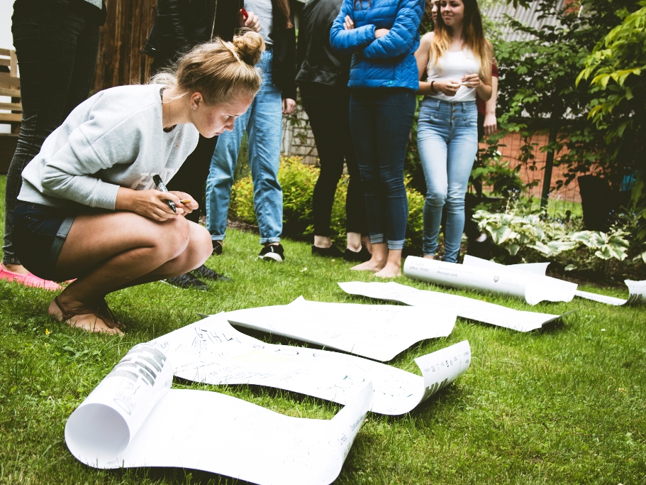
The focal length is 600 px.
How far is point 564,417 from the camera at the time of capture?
1676 millimetres

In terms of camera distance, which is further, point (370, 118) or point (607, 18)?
point (607, 18)

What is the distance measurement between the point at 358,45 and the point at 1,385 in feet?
9.03

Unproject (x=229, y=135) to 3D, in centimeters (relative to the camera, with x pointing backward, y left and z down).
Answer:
(-361, 57, -65)

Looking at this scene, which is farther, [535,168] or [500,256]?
[535,168]

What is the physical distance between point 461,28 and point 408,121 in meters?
0.88

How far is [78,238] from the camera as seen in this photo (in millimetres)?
1794

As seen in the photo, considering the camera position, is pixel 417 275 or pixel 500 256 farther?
pixel 500 256

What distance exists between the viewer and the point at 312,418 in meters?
1.42

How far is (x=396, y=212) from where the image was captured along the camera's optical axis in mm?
3669

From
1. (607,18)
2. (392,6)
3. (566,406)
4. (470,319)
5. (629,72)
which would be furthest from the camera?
(607,18)

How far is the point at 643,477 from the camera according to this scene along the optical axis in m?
1.37

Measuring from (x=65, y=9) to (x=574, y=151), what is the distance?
4831 millimetres

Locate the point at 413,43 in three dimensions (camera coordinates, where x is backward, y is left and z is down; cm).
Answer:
(-348, -52, -116)

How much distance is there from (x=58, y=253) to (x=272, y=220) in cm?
206

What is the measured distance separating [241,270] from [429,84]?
1.74m

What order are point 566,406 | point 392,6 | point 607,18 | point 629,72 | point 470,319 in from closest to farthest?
point 566,406, point 470,319, point 392,6, point 629,72, point 607,18

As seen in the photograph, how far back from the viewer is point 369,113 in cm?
360

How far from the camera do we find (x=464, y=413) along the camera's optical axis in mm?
1616

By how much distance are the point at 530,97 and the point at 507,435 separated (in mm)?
5312

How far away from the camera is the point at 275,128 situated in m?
3.73

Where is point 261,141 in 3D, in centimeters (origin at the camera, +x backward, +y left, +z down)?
(-373, 39, -63)

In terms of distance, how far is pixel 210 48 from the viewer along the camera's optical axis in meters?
1.91
